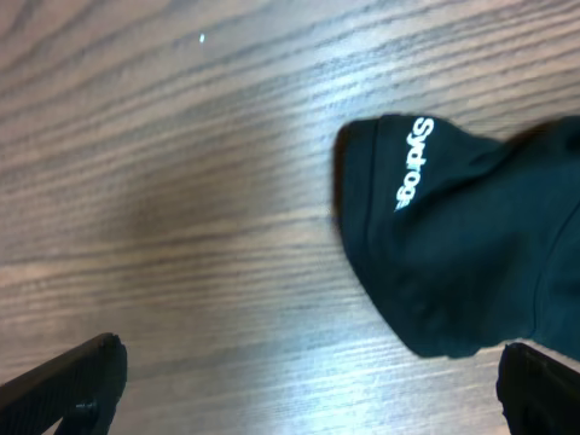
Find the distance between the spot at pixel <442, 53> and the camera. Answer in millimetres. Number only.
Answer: 198
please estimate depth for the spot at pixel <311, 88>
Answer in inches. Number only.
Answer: 7.9
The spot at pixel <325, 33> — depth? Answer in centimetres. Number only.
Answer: 19.5
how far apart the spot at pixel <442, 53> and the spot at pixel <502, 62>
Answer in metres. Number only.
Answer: 0.033
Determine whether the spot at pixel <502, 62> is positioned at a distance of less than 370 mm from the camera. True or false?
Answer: True.
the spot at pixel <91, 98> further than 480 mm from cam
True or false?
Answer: False.
